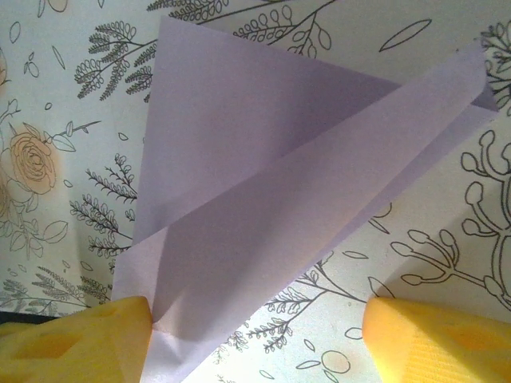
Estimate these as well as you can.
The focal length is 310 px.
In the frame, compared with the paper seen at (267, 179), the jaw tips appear lower.
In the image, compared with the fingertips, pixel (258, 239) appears higher.
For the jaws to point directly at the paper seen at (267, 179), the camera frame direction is up.
